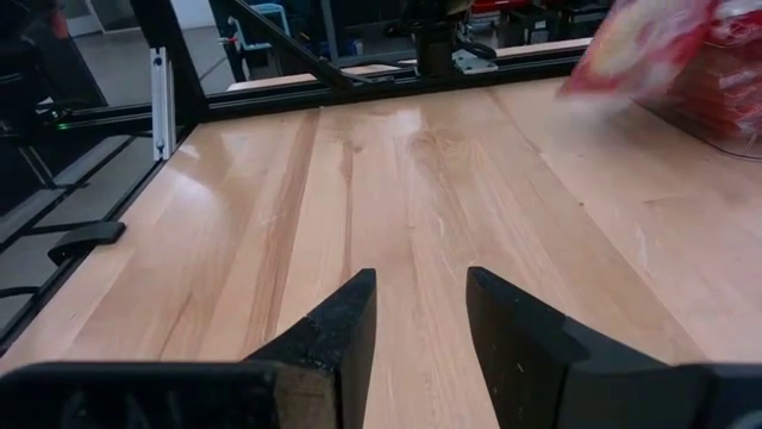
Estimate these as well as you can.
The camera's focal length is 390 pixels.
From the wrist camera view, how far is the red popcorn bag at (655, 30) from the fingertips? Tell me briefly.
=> Something like 38.1 centimetres.
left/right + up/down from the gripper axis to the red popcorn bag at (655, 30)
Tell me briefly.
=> Move the gripper 23.3 centimetres right and 9.2 centimetres up.
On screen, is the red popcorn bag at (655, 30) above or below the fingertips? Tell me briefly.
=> In the picture, the red popcorn bag at (655, 30) is above the fingertips.
